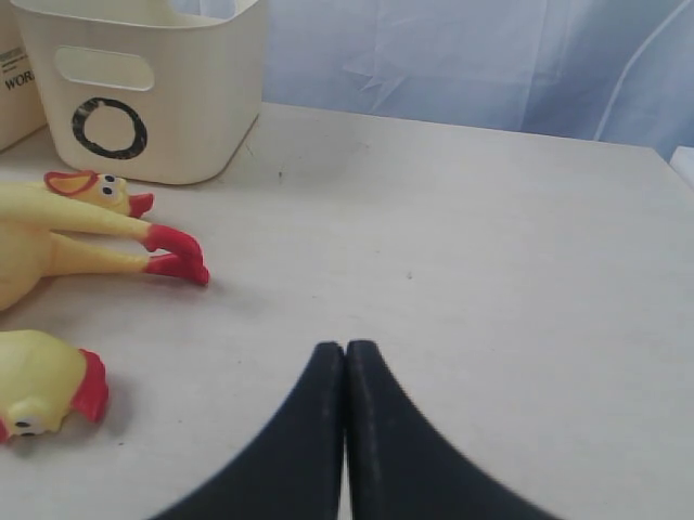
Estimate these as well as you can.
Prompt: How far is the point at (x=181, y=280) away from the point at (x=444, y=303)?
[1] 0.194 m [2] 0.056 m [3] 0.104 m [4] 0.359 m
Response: [1] 0.194 m

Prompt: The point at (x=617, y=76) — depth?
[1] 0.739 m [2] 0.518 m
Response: [1] 0.739 m

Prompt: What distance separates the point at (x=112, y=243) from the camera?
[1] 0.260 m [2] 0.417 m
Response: [2] 0.417 m

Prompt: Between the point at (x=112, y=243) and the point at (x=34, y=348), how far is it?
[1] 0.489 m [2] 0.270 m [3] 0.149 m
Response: [3] 0.149 m

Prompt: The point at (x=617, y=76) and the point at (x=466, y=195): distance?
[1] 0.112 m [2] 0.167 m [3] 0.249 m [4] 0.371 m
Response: [4] 0.371 m

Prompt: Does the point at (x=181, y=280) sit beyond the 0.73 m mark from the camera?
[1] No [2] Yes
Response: [1] No

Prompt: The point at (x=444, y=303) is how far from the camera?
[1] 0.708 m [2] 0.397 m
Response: [2] 0.397 m

